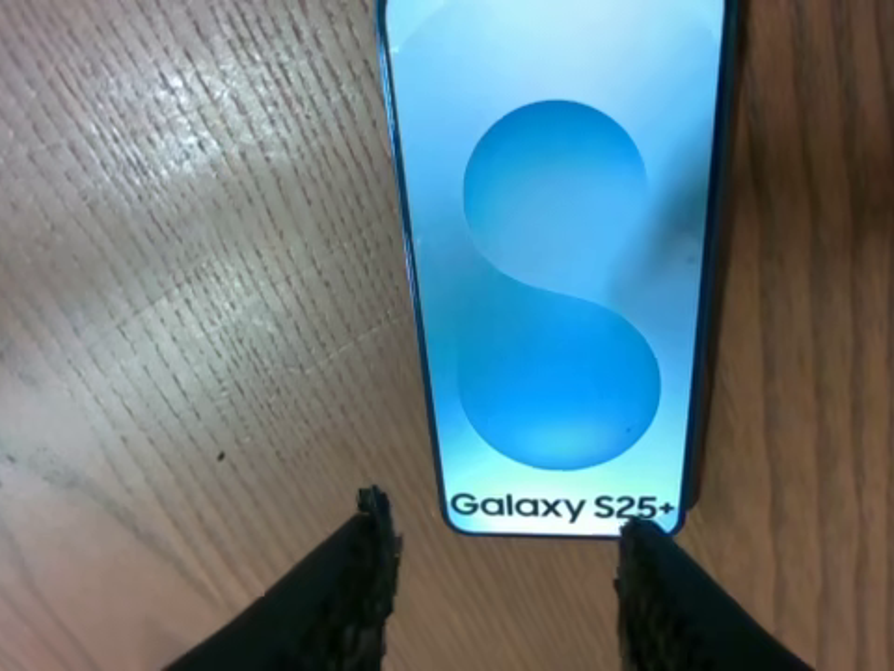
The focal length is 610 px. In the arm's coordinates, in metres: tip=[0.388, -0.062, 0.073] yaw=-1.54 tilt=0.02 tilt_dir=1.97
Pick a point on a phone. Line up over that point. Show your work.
Phone: pixel (557, 280)
Where the gripper would land: (509, 338)
Gap right in the picture ≈ 0.013 m
Gap up in the picture ≈ 0.017 m
Picture right, in the arm's axes = (cos(yaw), sin(yaw)) = (cos(-1.54), sin(-1.54)) = (0.031, -1.000)
Picture up, in the arm's axes = (-sin(yaw), cos(yaw)) = (1.000, 0.031)
Move = gap right × picture right + gap up × picture up = 0.013 × (0.031, -1.000) + 0.017 × (1.000, 0.031) = (0.017, -0.012) m
Target = tip + move = (0.388, -0.062) + (0.017, -0.012) = (0.405, -0.074) m
Length of the move = √(0.017² + (-0.012)²) = 0.021 m
Already lined up (within 0.02 m)? 0.021 ≥ 0.02, so no
